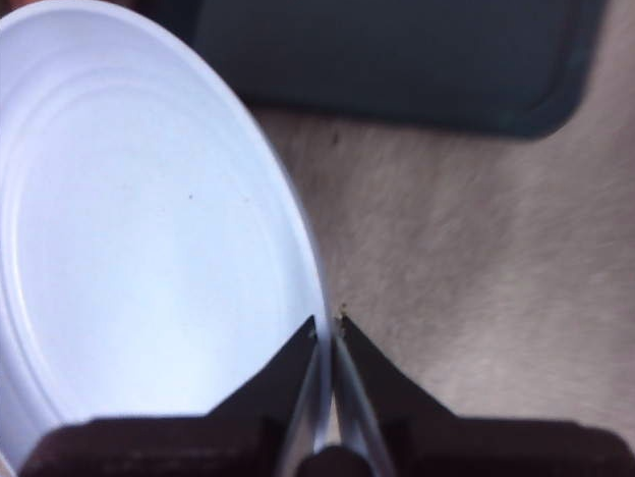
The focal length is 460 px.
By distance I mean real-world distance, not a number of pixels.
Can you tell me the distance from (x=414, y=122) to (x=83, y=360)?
19.0 centimetres

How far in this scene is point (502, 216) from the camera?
0.223 m

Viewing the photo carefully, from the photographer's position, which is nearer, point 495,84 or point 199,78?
point 199,78

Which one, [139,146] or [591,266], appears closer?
[139,146]

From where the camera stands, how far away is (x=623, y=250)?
0.205 m

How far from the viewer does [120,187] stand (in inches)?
6.70

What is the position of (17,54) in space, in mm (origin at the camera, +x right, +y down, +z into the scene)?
(-100, -62, 156)

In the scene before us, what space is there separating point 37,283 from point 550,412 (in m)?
0.231

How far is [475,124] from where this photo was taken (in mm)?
226

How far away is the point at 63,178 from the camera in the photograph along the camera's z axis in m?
0.180

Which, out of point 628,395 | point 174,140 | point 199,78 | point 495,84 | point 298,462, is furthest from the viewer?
point 495,84

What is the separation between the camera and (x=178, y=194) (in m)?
0.159

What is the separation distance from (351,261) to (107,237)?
0.120 m

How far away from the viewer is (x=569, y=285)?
210mm

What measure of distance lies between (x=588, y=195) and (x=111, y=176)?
0.674 feet

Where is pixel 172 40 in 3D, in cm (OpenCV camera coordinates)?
(-4.0, -5.5, 12.8)

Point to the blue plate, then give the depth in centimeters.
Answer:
[147,250], 17.2 centimeters

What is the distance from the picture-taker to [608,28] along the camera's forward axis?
215 millimetres
